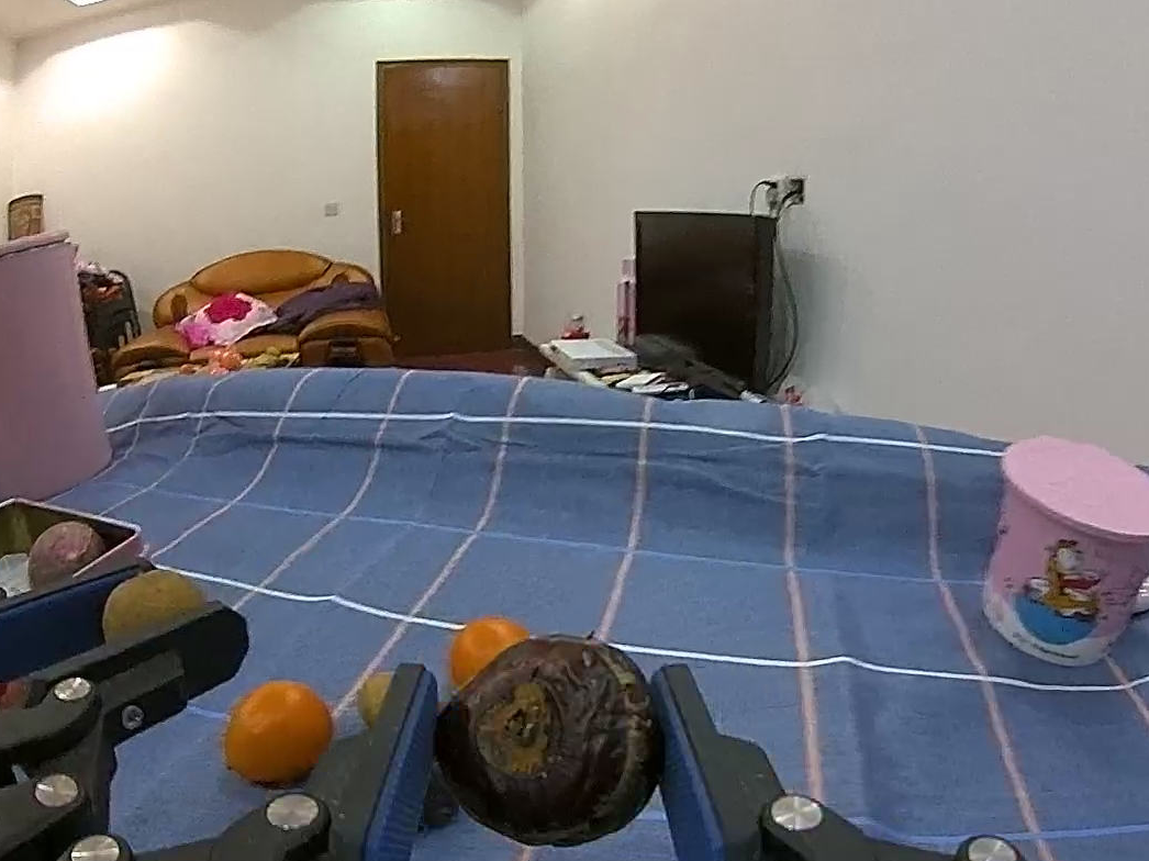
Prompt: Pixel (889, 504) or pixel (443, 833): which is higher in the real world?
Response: pixel (889, 504)

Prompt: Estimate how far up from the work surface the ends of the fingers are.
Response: 0.087m

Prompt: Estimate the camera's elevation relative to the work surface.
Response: 0.174m

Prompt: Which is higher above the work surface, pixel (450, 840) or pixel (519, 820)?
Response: pixel (519, 820)

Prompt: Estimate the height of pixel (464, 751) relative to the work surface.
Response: 0.092m

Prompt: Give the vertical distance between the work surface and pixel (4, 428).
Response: 0.062m

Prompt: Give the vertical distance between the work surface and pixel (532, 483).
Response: 0.015m

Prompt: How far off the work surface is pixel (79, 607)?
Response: 0.098m

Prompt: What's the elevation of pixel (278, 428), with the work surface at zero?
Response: 0.031m

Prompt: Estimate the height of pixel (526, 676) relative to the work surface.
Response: 0.102m

